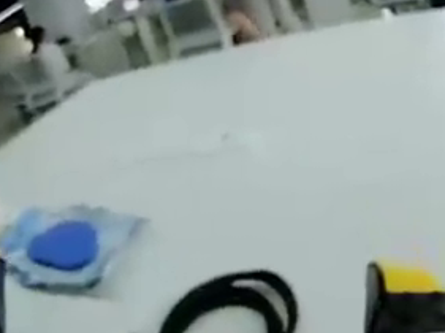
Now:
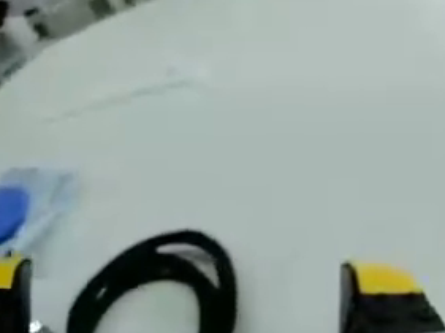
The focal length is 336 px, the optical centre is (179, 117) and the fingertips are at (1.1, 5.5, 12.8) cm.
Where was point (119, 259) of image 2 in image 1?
[200, 289]
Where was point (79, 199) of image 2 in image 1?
[151, 239]
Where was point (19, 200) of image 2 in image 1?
[89, 235]
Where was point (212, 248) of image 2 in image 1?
[280, 285]
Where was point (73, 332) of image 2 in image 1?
out of view
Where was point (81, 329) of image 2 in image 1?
out of view
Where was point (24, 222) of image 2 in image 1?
[97, 255]
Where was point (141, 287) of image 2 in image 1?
[217, 310]
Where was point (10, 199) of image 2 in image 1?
[79, 232]
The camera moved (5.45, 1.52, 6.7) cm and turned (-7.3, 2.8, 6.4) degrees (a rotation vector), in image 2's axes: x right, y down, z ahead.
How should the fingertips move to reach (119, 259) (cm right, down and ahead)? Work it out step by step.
Same point in image 1: (200, 289)
Lens distortion: too large to triangulate
Depth ≈ 18.8 cm
Right of the camera ≈ -3.6 cm
Down from the camera ≈ 8.6 cm
From the fingertips = (right, down, depth) - fingertips = (-3.6, 8.6, 18.8) - (1.1, 5.5, 12.8) = (-4.7, 3.1, 6.0) cm
Between the fingers? no
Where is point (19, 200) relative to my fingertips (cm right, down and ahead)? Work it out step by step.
Same point in image 1: (89, 235)
Lens distortion: too large to triangulate
Depth ≈ 29.9 cm
Right of the camera ≈ -15.8 cm
Down from the camera ≈ 8.2 cm
From the fingertips = (right, down, depth) - fingertips = (-15.8, 8.2, 29.9) - (1.1, 5.5, 12.8) = (-16.9, 2.7, 17.1) cm
Between the fingers? no
